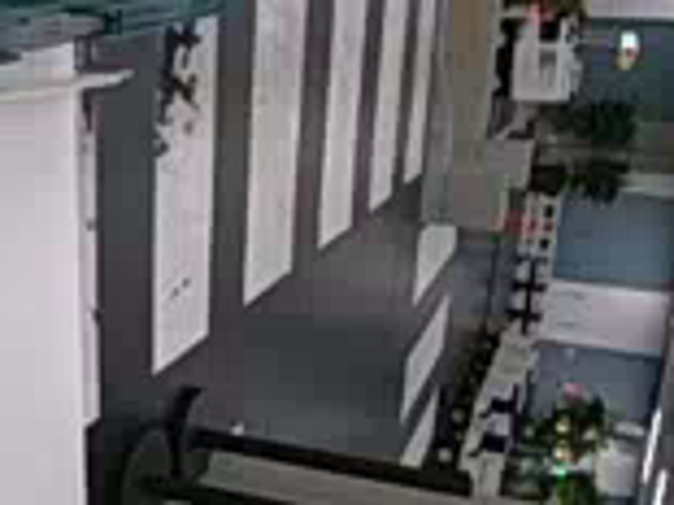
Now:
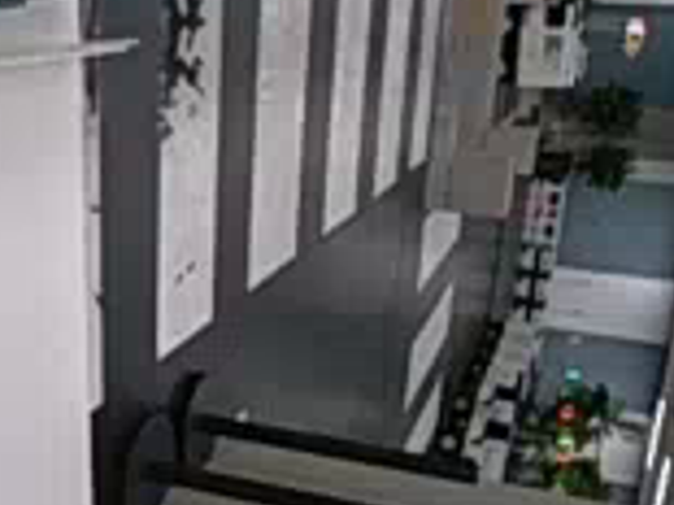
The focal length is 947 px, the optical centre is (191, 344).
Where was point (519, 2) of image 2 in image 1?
[513, 17]
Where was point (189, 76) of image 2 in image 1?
[184, 93]
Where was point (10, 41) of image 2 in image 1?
[10, 79]
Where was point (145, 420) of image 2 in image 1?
[141, 434]
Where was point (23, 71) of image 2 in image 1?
[22, 105]
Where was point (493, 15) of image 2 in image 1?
[487, 30]
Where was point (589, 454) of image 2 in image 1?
[585, 467]
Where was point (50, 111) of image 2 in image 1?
[46, 140]
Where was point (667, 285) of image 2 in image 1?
[663, 297]
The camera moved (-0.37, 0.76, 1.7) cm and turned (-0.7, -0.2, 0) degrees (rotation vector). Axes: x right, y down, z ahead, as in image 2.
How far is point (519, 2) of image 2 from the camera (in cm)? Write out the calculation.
Same point in image 1: (513, 17)
Lens distortion: small
Corrected for the turn = (513, 17) rotated by (0.7, 0.2, 0) degrees = (518, 4)
Parallax in y = 4 − 2 = 2 px, too small to triangulate
Depth by eye ≈ 831.6 cm
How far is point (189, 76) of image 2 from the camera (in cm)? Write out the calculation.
Same point in image 1: (184, 93)
Lens distortion: small
Corrected for the turn = (184, 93) rotated by (0.7, 0.2, 0) degrees = (187, 81)
Parallax in y = 81 − 76 = 5 px, too small to triangulate
Depth by eye ≈ 261.1 cm
